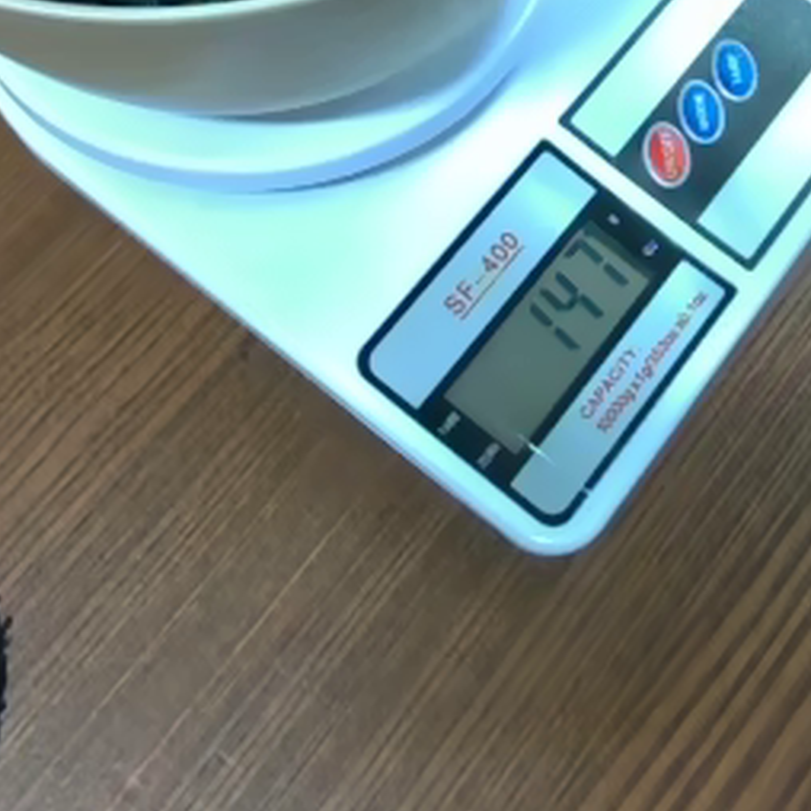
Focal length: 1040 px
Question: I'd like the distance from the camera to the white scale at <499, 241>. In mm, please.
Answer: Around 230 mm

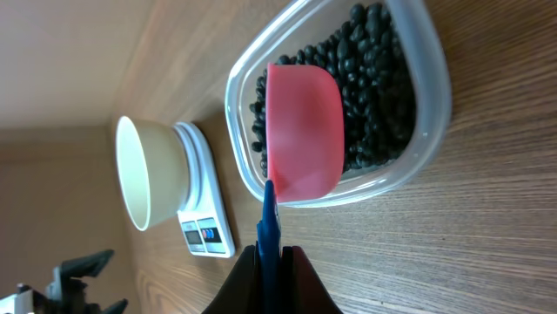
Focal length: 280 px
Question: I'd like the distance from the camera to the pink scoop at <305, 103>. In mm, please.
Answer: Around 131 mm

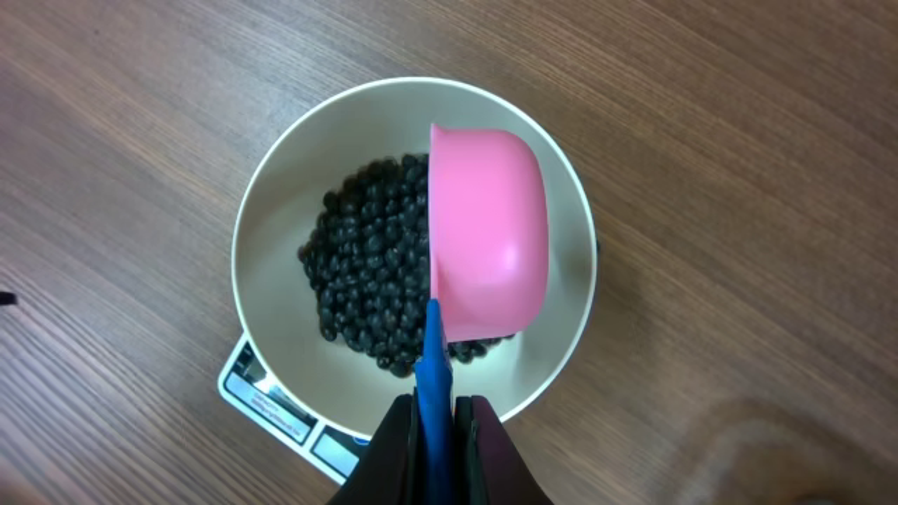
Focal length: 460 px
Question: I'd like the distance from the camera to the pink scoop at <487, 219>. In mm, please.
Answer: Around 129 mm

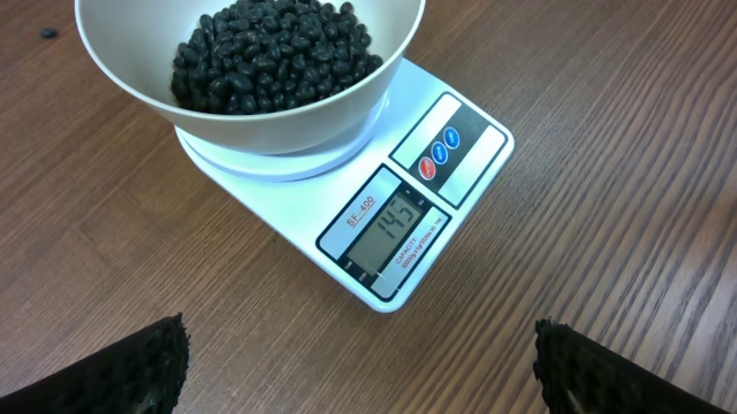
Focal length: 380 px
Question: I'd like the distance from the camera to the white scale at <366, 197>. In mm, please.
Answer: Around 230 mm

